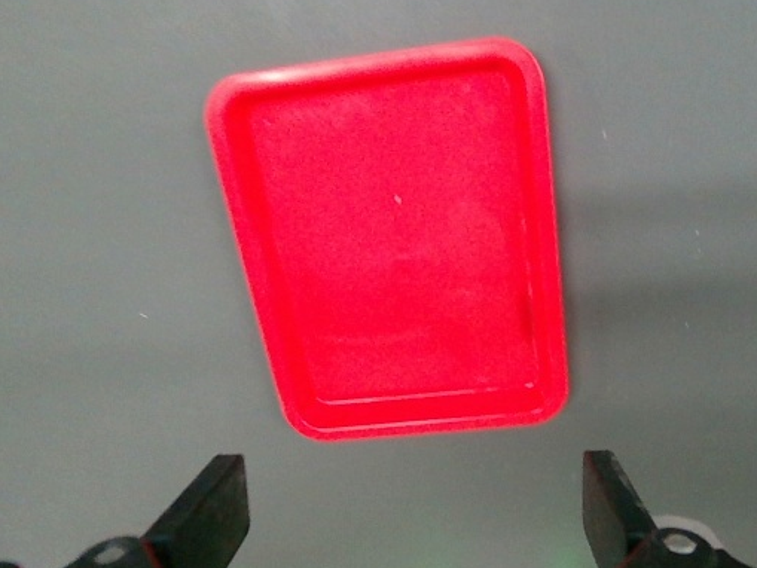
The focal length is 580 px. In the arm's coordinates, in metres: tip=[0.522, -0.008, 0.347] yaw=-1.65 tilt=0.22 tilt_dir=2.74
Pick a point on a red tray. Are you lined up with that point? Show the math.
Red tray: pixel (387, 176)
Where the gripper would land: (469, 226)
Gap right in the picture: about -0.068 m
Gap up in the picture: about 0.044 m
Picture right, in the arm's axes = (cos(yaw), sin(yaw)) = (cos(-1.65), sin(-1.65)) = (-0.079, -0.997)
Picture up, in the arm's axes = (-sin(yaw), cos(yaw)) = (0.997, -0.079)
Move = gap right * picture right + gap up * picture up = -0.068 * (-0.079, -0.997) + 0.044 * (0.997, -0.079) = (0.049, 0.064) m
New position = tip + move = (0.522, -0.008) + (0.049, 0.064) = (0.571, 0.056) m
Length of the move = sqrt(0.049^2 + 0.064^2) = 0.081 m
Lined up (within 0.02 m)? 0.081 >= 0.02, so no
